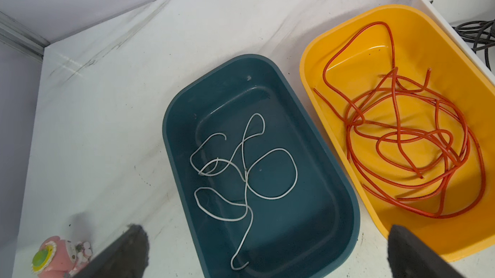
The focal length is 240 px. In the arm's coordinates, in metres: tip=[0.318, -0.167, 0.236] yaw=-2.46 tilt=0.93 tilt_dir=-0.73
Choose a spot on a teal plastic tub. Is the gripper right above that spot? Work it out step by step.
Teal plastic tub: at (301, 239)
Going straight down, the gripper lands at: (306, 232)
Error right in the picture: about -0.006 m
Error up in the picture: about -0.008 m
Picture right, in the arm's axes = (cos(yaw), sin(yaw)) = (cos(-2.46), sin(-2.46)) = (-0.777, -0.630)
Picture up, in the arm's axes = (-sin(yaw), cos(yaw)) = (0.630, -0.777)
Move = error right * picture right + error up * picture up = -0.006 * (-0.777, -0.630) + (-0.008) * (0.630, -0.777) = (0.000, 0.010) m
Goal = tip + move = (0.318, -0.167) + (0.000, 0.010) = (0.318, -0.157) m
Length of the move = sqrt(0.000^2 + 0.010^2) = 0.010 m
Lined up (within 0.02 m)? 0.010 < 0.02, so yes
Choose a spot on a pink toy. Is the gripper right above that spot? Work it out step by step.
Pink toy: at (61, 257)
Going straight down, the gripper lands at: (306, 232)
Error right in the picture: about -0.294 m
Error up in the picture: about -0.023 m
Picture right, in the arm's axes = (cos(yaw), sin(yaw)) = (cos(-2.46), sin(-2.46)) = (-0.777, -0.630)
Picture up, in the arm's axes = (-sin(yaw), cos(yaw)) = (0.630, -0.777)
Move = error right * picture right + error up * picture up = -0.294 * (-0.777, -0.630) + (-0.023) * (0.630, -0.777) = (0.214, 0.203) m
Goal = tip + move = (0.318, -0.167) + (0.214, 0.203) = (0.532, 0.036) m
Length of the move = sqrt(0.214^2 + 0.203^2) = 0.295 m
Lined up (within 0.02 m)? 0.295 >= 0.02, so no
